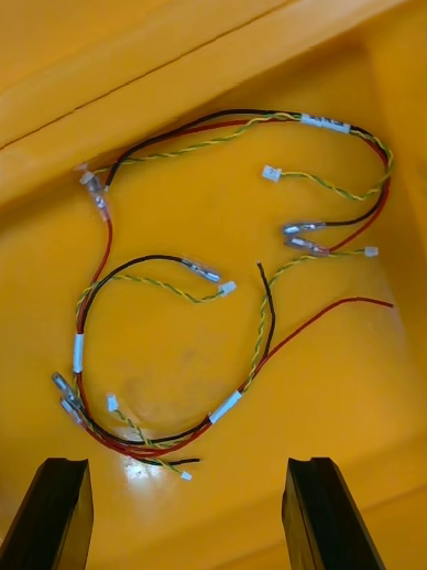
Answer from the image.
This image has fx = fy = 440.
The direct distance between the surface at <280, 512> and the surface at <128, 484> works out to 3.9 inches.
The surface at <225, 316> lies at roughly 9.2 inches from the camera.
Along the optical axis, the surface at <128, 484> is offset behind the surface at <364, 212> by 1.8 inches.
